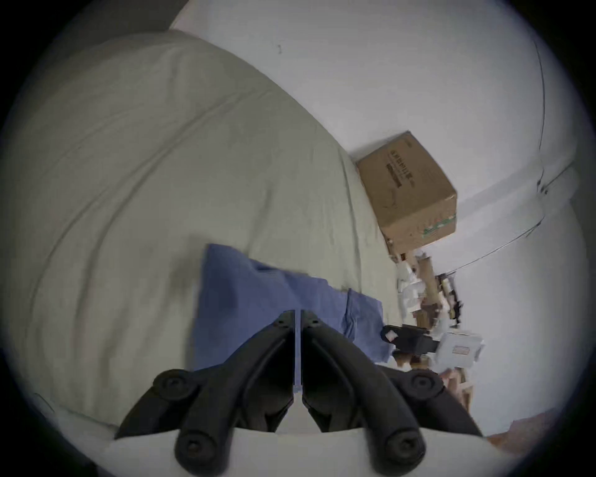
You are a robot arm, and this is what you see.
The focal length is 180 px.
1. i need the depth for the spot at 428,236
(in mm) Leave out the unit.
1014
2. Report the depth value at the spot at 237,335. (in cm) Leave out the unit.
15.3
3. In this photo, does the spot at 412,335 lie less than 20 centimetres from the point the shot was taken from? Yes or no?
no
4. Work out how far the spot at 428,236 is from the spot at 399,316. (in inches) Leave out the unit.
27.2
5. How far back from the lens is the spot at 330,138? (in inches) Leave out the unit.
36.0
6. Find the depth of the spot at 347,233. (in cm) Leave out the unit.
47.6
